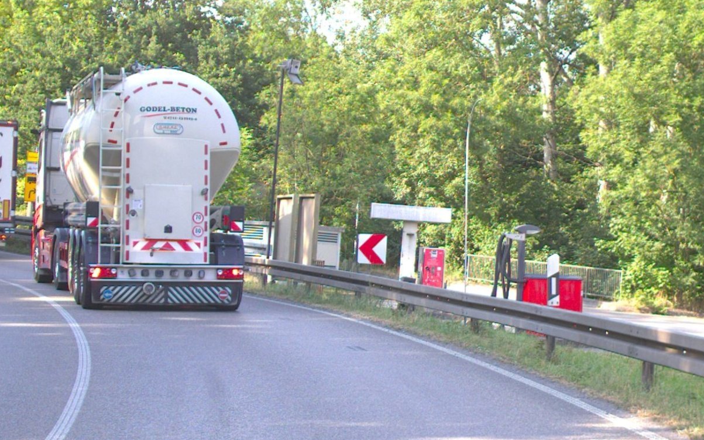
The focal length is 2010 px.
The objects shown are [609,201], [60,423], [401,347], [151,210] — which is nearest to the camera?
[60,423]

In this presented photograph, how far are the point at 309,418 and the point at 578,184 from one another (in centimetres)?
6015

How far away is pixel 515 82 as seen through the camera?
70.6m

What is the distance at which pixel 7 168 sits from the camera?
191ft

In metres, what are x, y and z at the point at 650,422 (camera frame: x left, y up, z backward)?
(-2.30, -1.55, -15.39)

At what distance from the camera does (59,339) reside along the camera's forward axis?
80.6ft

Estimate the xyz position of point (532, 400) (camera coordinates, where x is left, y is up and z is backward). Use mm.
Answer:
(-1542, -1528, -17053)

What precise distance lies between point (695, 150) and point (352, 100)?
34.3 ft

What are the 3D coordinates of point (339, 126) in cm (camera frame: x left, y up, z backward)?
(38, 282, -6054)

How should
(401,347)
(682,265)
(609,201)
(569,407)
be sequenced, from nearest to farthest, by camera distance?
(569,407) < (401,347) < (682,265) < (609,201)

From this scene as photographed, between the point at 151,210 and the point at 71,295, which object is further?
the point at 71,295

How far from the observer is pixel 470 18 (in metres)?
74.0

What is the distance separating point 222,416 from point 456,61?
5697 centimetres

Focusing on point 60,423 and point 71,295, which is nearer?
point 60,423

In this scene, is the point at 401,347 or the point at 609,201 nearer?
the point at 401,347

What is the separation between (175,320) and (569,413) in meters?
13.5

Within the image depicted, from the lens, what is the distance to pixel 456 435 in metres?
14.3

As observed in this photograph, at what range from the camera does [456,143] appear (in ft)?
226

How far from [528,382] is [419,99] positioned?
50680mm

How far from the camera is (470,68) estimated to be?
71.2 meters

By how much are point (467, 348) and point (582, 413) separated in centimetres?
786

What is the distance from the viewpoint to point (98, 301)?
103ft

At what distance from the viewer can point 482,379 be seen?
19.3 metres
